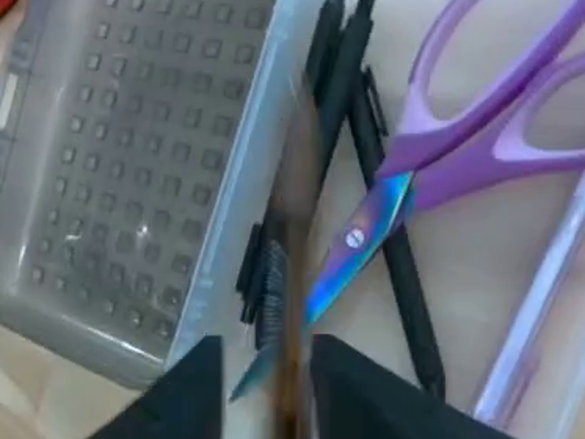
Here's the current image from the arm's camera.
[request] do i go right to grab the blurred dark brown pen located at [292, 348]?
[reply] yes
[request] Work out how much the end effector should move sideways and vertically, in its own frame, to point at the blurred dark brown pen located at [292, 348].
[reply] right: 0.5 inches, down: 1.7 inches
